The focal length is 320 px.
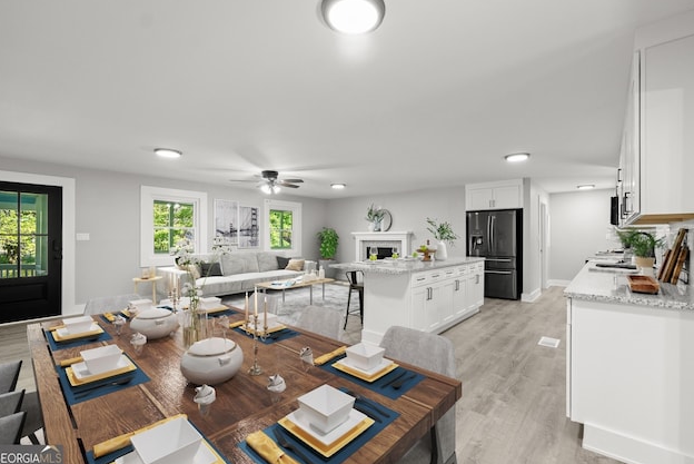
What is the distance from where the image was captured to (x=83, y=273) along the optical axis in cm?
529

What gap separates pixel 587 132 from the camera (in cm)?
339

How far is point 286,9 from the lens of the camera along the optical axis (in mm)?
1582

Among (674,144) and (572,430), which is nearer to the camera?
(674,144)

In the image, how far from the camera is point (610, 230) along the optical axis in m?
7.13

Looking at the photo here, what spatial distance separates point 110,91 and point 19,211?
3.78 meters

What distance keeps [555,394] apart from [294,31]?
326cm

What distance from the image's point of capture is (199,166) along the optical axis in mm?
5107

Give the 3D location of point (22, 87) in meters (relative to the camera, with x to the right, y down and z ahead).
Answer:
(-2.38, -1.06, 2.39)

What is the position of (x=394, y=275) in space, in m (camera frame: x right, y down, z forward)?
(0.55, 0.50, 3.75)

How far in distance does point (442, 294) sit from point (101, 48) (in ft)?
13.1

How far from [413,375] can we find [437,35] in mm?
1745

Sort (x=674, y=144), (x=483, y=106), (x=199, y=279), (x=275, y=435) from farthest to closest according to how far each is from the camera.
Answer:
(x=199, y=279), (x=483, y=106), (x=674, y=144), (x=275, y=435)

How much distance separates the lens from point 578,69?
214 cm

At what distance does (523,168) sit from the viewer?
5173 millimetres

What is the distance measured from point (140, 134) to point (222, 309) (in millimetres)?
2344

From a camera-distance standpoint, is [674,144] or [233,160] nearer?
[674,144]

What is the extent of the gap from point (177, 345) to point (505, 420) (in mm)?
2218

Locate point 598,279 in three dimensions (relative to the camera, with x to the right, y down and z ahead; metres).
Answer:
(2.14, 0.41, 2.75)

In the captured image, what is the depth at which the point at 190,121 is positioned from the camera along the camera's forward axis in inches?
123

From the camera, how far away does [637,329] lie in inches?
74.1

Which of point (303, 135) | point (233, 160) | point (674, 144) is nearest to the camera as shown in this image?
point (674, 144)

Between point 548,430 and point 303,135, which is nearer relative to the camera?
point 548,430
